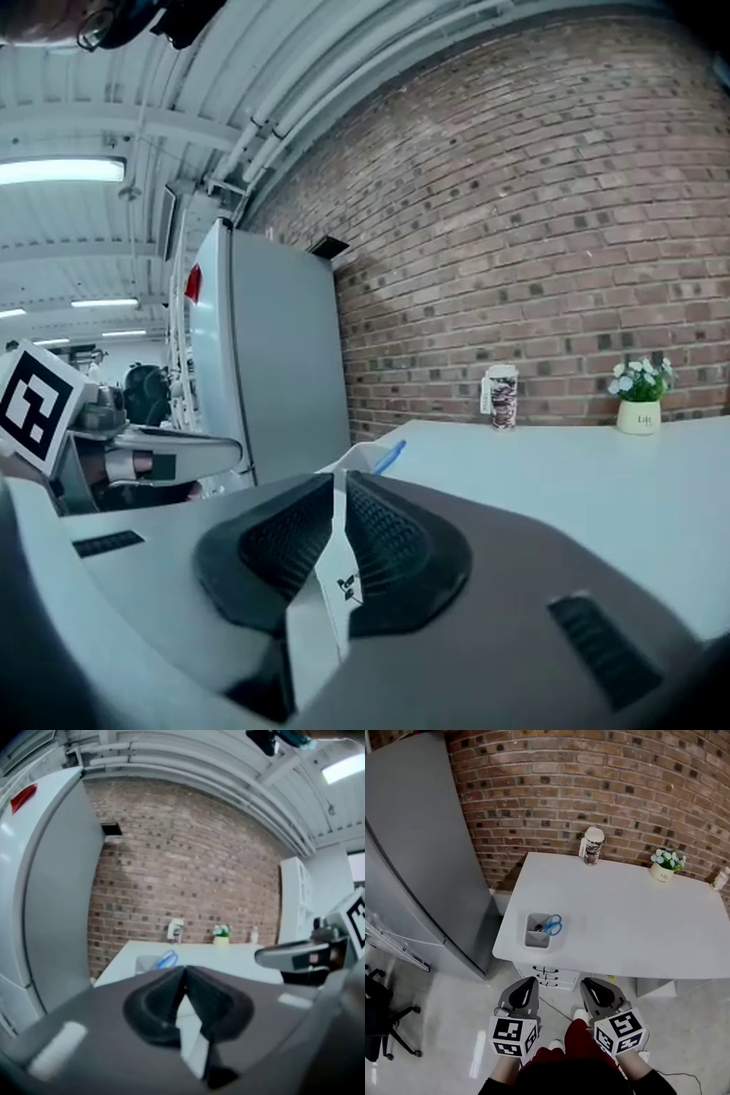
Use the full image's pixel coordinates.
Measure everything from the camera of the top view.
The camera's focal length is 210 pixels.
true distance pixel x=140, y=421 to pixel x=449, y=318 (millimeters): 1612
pixel x=503, y=368 distance from viewpoint (millimeters): 572
camera-to-pixel x=301, y=287 distance (millimeters): 816
